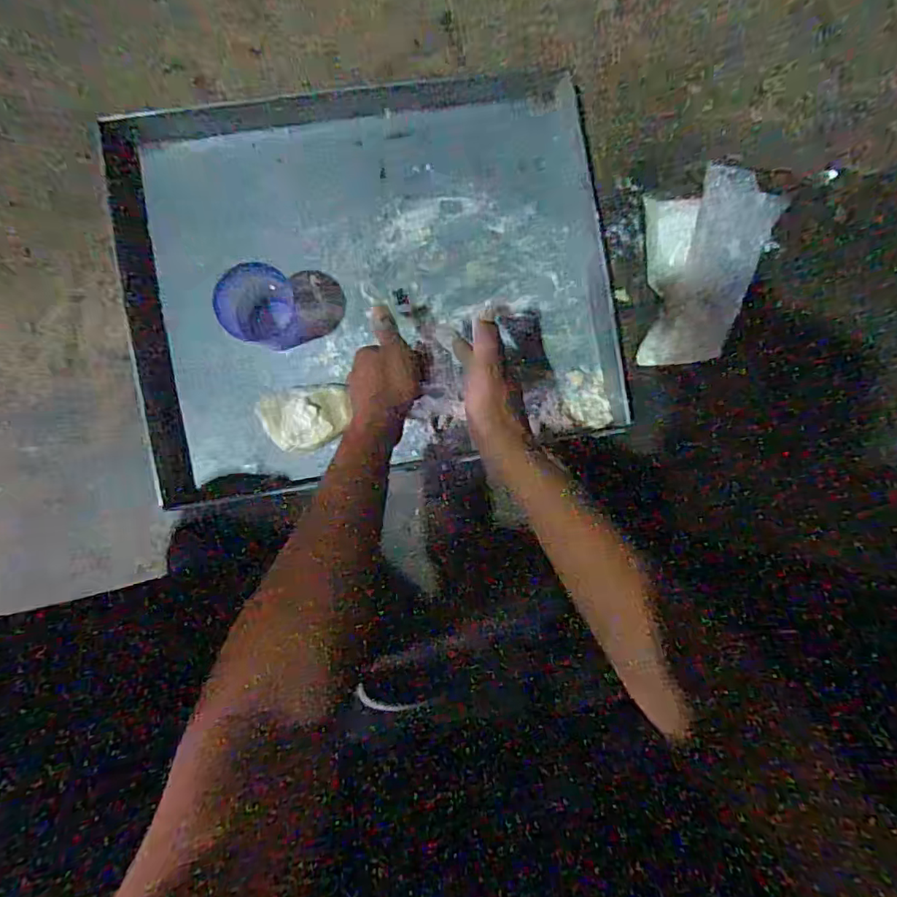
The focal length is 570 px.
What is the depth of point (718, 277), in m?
0.560
